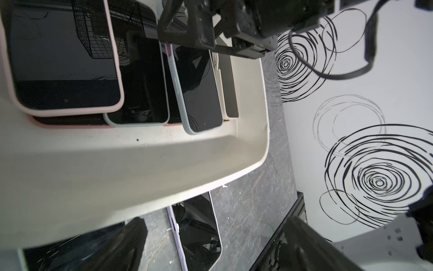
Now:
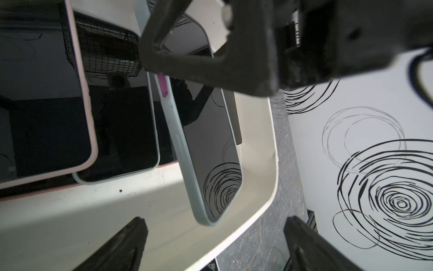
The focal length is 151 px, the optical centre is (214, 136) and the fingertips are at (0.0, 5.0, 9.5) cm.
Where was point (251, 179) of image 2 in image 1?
[244, 146]
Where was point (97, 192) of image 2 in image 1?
[120, 137]
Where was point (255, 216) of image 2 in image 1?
[245, 170]
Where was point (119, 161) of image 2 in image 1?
[138, 112]
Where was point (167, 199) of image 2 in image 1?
[174, 154]
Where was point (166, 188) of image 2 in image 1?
[173, 145]
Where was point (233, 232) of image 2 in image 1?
[225, 176]
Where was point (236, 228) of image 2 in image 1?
[228, 174]
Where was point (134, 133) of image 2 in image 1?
[149, 92]
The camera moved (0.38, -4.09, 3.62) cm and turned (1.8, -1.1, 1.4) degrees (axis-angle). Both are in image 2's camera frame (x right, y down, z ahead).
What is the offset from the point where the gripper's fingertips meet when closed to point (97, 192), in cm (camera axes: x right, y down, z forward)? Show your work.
In image 1: (120, 137)
Lens distortion: small, but non-square pixels can throw off triangulation
Depth by eye ≈ 14.7 cm
Right of the camera ≈ -11.4 cm
Down from the camera ≈ 5.0 cm
From the fingertips = (right, down, depth) - fingertips = (-11.4, 5.0, 14.7) - (0.0, 5.0, 9.5) = (-11.4, 0.0, 5.2) cm
Would the fingertips close on that exact spot? no
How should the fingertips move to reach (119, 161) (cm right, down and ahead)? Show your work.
In image 1: (138, 112)
Lens distortion: small, but non-square pixels can throw off triangulation
Depth by eye ≈ 14.4 cm
Right of the camera ≈ -9.1 cm
Down from the camera ≈ 2.2 cm
From the fingertips = (right, down, depth) - fingertips = (-9.1, 2.2, 14.4) - (0.0, 5.0, 9.5) = (-9.1, -2.8, 4.9) cm
Would the fingertips close on that exact spot? no
